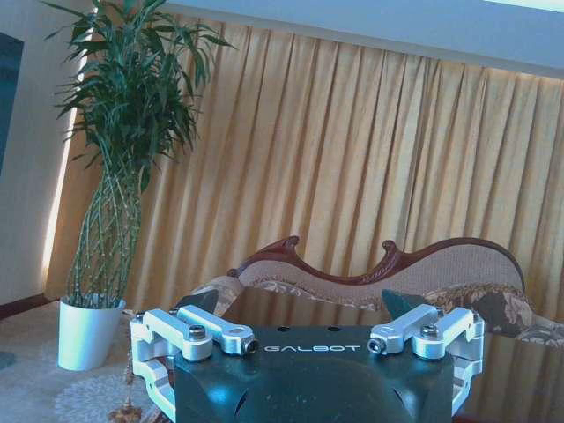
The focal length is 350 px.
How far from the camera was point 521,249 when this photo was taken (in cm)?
253.0

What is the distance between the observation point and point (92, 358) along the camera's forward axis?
185.4 centimetres

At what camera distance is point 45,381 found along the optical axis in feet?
5.51

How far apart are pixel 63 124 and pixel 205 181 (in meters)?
1.09

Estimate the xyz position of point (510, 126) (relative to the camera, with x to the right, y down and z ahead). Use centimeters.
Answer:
(168.8, -66.4, 255.6)

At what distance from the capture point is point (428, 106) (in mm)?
2556

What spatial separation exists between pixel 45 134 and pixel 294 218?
71.55 inches

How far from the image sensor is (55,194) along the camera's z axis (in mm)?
2552

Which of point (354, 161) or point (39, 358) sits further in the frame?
point (354, 161)

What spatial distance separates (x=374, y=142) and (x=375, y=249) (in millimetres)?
786

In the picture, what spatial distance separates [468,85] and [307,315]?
101.09 inches

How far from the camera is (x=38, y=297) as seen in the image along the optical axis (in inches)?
100.80

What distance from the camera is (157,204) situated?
8.449 ft

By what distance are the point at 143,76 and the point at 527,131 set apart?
104.00 inches

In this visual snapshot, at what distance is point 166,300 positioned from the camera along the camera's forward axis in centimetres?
257.2

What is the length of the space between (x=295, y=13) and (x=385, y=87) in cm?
83.5

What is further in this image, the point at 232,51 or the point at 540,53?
the point at 232,51

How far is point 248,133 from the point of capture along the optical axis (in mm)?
2584

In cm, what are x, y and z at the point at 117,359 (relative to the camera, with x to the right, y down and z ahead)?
(-96.7, 83.7, 200.9)

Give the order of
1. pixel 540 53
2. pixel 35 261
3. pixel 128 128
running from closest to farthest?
1. pixel 128 128
2. pixel 540 53
3. pixel 35 261

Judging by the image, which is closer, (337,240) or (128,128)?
(128,128)

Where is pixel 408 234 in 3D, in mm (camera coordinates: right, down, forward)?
(919, 140, 2545)

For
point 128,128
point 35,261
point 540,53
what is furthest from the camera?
point 35,261
